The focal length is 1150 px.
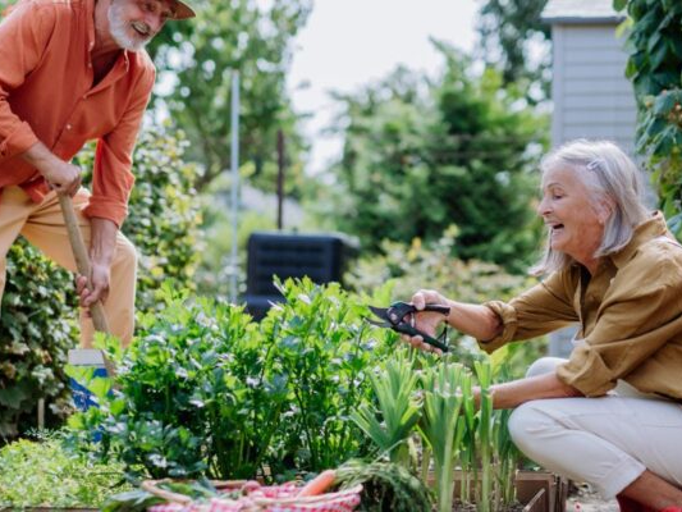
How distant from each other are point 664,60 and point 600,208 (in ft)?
5.96

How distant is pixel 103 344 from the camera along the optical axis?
9.28 ft

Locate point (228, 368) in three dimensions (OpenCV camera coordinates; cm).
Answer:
(-27, 27, 277)

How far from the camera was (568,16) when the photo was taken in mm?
9115

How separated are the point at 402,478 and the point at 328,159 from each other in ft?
85.1

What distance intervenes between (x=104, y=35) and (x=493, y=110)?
17.3m

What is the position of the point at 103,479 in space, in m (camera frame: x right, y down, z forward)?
(-0.61, 0.57, 2.95)

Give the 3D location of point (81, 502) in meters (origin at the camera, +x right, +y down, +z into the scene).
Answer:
(-0.63, 0.59, 2.77)

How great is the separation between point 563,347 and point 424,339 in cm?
600

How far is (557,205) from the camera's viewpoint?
9.75 ft

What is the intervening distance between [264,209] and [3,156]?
33.2 metres

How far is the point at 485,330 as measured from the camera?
11.1 feet

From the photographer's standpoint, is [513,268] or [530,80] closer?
[513,268]

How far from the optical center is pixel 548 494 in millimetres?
3325

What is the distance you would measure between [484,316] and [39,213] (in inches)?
57.9

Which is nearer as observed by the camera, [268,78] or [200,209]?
[200,209]

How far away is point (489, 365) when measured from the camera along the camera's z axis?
306 cm

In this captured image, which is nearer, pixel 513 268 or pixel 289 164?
pixel 513 268

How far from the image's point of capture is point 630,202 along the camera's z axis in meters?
2.95

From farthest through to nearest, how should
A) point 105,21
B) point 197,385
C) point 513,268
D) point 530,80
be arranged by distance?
point 530,80, point 513,268, point 105,21, point 197,385

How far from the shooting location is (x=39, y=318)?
461 centimetres

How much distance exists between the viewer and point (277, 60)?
89.4 ft

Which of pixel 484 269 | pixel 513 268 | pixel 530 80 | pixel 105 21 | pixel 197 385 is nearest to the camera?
pixel 197 385
